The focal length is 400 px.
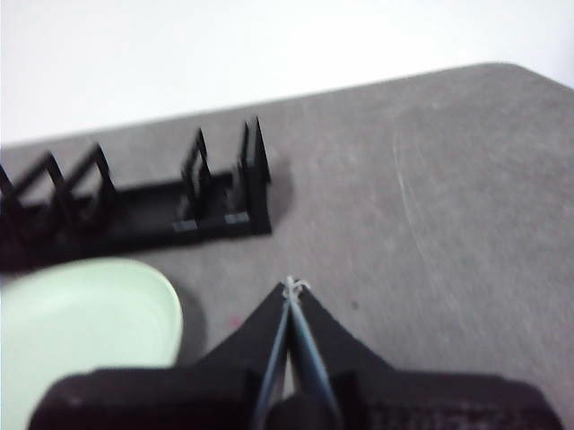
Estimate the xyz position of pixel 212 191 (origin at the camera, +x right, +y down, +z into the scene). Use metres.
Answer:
(-0.093, -0.026, 0.457)

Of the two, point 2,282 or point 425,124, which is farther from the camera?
point 425,124

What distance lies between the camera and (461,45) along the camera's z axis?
2.319 feet

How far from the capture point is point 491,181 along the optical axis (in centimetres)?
40.5

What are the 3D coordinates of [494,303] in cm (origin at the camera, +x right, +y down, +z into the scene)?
(13.7, 6.1, 27.8)

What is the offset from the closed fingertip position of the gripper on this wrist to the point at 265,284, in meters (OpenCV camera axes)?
(-0.024, 0.032, 0.195)

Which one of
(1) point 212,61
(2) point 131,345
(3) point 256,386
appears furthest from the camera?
(1) point 212,61

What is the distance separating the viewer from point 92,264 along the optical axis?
0.357m

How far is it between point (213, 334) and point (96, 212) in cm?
23.1

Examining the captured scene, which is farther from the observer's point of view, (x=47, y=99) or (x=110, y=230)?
(x=47, y=99)

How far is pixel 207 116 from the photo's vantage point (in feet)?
2.348

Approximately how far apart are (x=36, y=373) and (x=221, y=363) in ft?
0.906

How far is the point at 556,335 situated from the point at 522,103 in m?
0.414

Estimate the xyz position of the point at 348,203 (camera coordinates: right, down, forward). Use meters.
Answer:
(0.055, -0.010, 0.411)

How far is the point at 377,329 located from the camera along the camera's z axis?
0.899 feet

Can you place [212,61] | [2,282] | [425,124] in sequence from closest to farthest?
[2,282]
[425,124]
[212,61]

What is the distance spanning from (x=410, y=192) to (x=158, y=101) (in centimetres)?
50.8

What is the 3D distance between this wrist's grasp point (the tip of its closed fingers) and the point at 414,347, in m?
0.157

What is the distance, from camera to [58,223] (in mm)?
450

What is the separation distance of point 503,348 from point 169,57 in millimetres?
653

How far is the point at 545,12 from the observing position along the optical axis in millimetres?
688

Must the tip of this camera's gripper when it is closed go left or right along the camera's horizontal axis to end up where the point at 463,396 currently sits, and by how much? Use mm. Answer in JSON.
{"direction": "right", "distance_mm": 23}

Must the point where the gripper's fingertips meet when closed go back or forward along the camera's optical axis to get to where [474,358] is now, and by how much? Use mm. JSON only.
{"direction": "forward", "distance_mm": 111}

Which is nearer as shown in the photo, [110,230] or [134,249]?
[134,249]

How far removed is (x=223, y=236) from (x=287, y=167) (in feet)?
0.497

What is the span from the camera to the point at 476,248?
1.069 feet

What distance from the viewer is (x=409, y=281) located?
0.306 m
